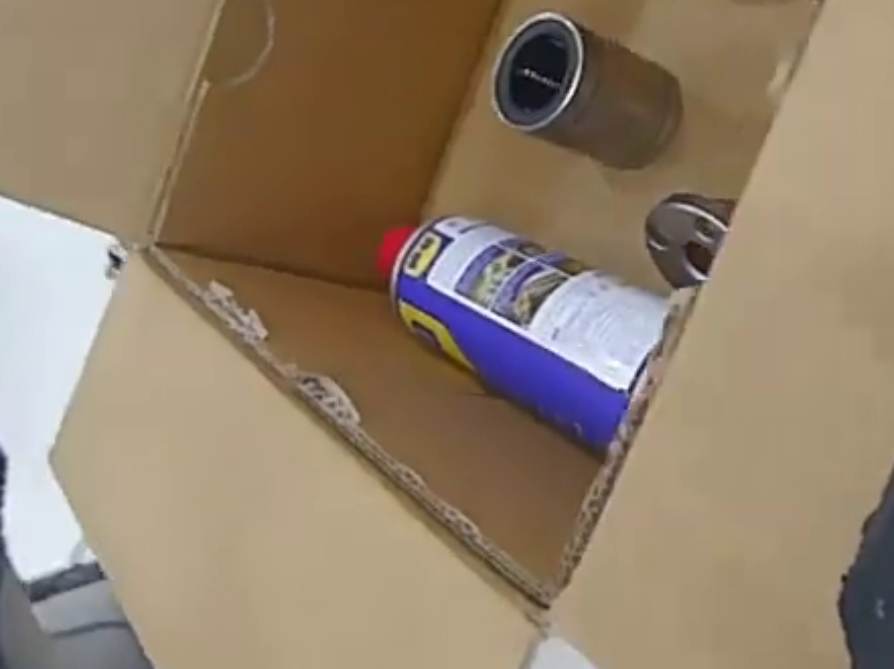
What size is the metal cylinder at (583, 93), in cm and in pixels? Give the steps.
Actual span ≈ 8.4 cm
Edges: (501, 52), (671, 138)
Span in the image = √((671 - 501)² + (138 - 52)²) = 191 px
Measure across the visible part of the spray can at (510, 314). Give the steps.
Actual span ≈ 6.2 cm
Edges: (480, 379), (541, 247)
Span in the image = √((541 - 480)² + (379 - 247)²) = 145 px
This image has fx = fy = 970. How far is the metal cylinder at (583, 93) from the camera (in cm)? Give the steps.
Depth = focal length × actual span / span in the image = 970 × 8.4 / 191 = 42.7 cm
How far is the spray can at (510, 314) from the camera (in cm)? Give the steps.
Depth = focal length × actual span / span in the image = 970 × 6.2 / 145 = 41.5 cm
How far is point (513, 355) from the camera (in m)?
0.400
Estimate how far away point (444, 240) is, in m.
0.450
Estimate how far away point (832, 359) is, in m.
0.206
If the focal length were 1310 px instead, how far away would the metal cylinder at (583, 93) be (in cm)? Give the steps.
Depth = focal length × actual span / span in the image = 1310 × 8.4 / 191 = 57.6 cm
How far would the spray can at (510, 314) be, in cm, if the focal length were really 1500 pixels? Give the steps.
Depth = focal length × actual span / span in the image = 1500 × 6.2 / 145 = 64.1 cm
